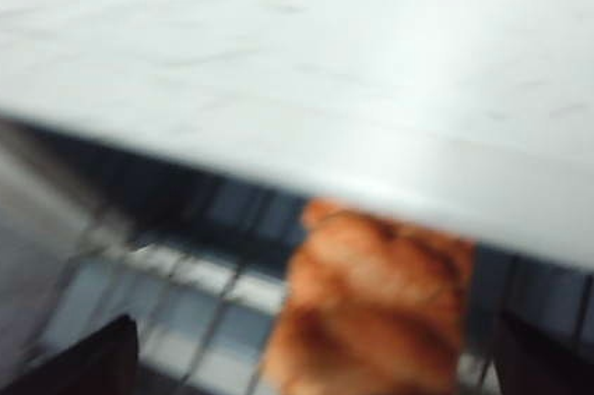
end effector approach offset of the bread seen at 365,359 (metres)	0.031
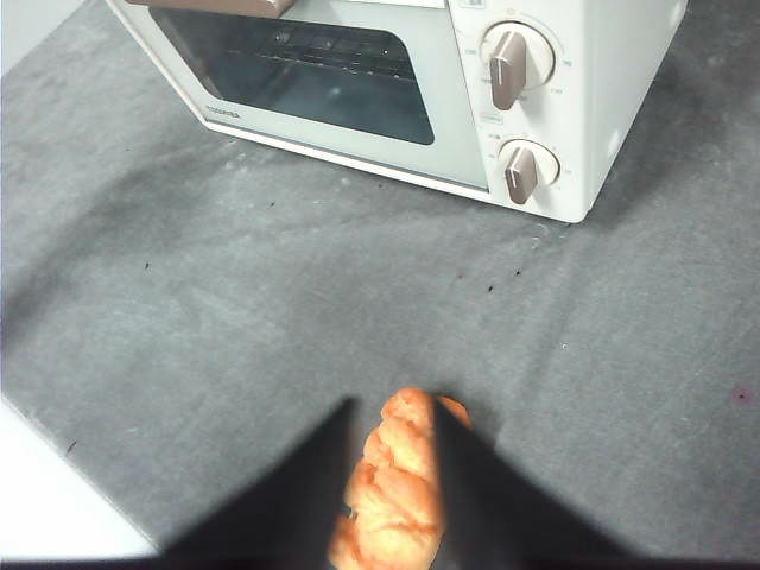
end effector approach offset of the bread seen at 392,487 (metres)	0.123
